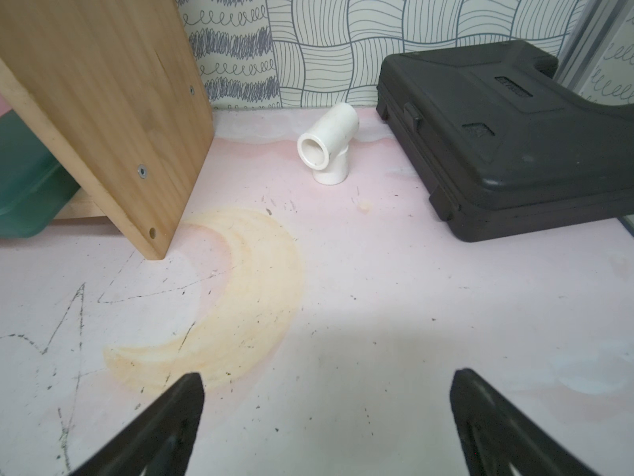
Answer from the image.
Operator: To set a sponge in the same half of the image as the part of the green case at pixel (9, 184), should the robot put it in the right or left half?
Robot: left
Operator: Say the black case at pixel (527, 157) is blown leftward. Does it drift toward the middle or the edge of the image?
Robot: the middle
